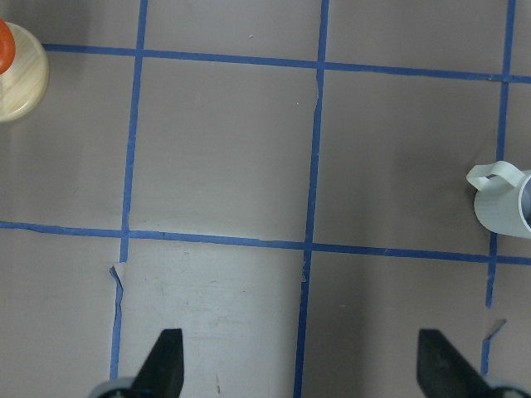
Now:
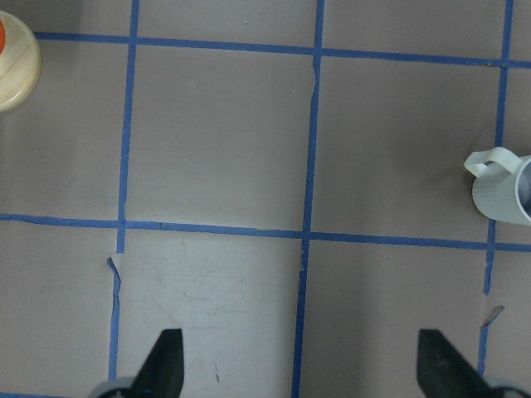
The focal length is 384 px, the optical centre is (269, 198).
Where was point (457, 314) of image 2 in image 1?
[459, 327]
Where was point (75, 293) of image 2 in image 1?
[78, 302]
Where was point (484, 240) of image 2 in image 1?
[486, 253]
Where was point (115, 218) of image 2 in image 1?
[119, 227]
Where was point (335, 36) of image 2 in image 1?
[339, 51]
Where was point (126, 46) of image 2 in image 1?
[133, 58]
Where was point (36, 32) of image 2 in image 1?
[44, 44]
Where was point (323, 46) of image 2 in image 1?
[326, 60]
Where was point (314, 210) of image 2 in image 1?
[316, 221]
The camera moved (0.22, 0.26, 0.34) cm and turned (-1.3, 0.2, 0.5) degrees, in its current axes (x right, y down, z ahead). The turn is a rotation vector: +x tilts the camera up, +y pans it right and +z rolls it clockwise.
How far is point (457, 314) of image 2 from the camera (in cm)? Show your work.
Same point in image 1: (459, 327)
Lens distortion: small
Without the rotation = (459, 327) rotated by (1.3, -0.2, -0.5) degrees = (457, 316)
Shift in y = 316 - 314 = 2 px, too small to triangulate
Estimated depth: about 49.9 cm
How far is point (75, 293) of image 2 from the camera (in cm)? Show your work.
Same point in image 1: (78, 302)
Lens distortion: small
Without the rotation = (78, 302) rotated by (1.3, -0.2, -0.5) degrees = (78, 295)
Shift in x = 78 - 75 = 3 px, too small to triangulate
Estimated depth: about 49.6 cm
